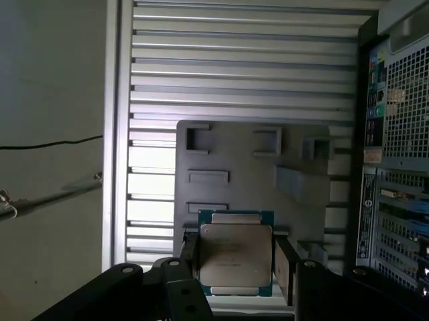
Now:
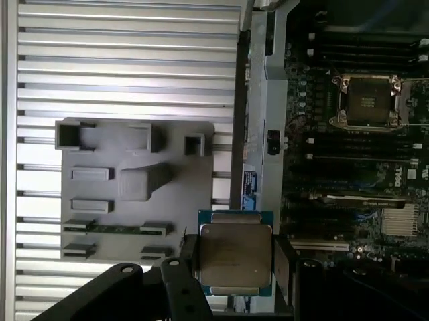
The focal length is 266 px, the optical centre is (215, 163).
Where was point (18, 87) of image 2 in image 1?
[131, 89]
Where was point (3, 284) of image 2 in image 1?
hidden
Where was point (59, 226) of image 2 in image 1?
[171, 230]
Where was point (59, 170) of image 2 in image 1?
[173, 173]
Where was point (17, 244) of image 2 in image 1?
[126, 248]
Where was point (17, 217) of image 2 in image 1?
[127, 220]
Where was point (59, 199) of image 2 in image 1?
[171, 203]
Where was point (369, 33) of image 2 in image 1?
out of view
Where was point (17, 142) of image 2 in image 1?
[129, 145]
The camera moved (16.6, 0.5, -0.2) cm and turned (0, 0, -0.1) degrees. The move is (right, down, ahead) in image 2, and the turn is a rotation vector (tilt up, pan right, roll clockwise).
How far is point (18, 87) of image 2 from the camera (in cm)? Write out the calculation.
In image 1: (131, 89)
Lens distortion: small
With the camera's turn undone = (131, 89) rotated by (0, 0, 0.1) degrees = (131, 89)
Disparity in x = 131 - 18 = 113 px
Pixels from centre = 131 - 215 = -84 px
Depth = (focal length × move right - pixels from centre × move ahead) / disparity = (266 × 16.6 - (-84) × (-0.2)) / 113 = (4415.6 - 16.8) / 113 = 4398.8 / 113 = 38.9 cm
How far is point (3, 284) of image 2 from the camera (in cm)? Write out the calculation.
In image 1: hidden, so can't triangulate
Depth by eye ≈ 39.6 cm
